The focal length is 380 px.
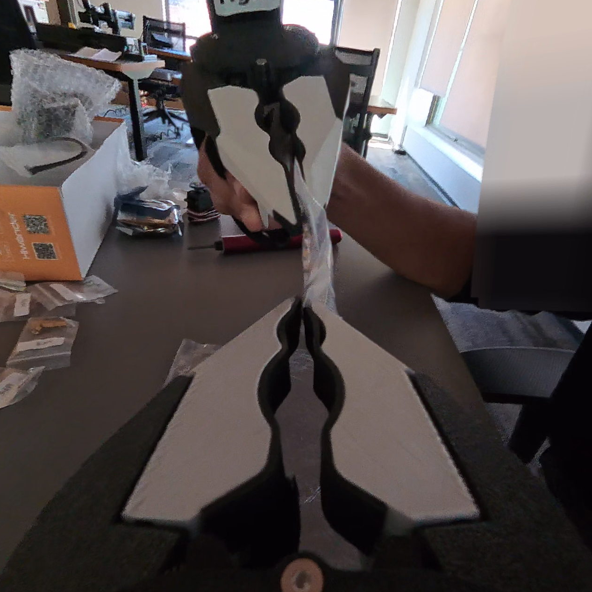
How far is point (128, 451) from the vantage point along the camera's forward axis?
2.85 inches

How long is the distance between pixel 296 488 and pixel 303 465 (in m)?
0.017

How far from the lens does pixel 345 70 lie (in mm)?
221

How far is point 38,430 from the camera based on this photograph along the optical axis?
0.226 metres

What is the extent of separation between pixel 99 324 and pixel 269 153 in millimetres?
224

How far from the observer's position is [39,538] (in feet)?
0.188

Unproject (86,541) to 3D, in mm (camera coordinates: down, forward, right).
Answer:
(40, 56, -33)

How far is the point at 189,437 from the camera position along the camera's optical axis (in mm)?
76

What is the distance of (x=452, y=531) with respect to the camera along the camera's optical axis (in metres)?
0.057

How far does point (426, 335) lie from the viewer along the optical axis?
0.359 metres

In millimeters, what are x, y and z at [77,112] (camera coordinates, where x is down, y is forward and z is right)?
(-221, 512, -270)

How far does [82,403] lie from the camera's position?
0.246 metres

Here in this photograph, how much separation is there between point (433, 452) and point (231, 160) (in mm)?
159

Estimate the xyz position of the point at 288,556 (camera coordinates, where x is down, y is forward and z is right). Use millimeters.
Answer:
(133, 175, -4)

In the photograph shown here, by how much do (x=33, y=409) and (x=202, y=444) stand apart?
0.739 ft

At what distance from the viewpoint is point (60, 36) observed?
7.941ft
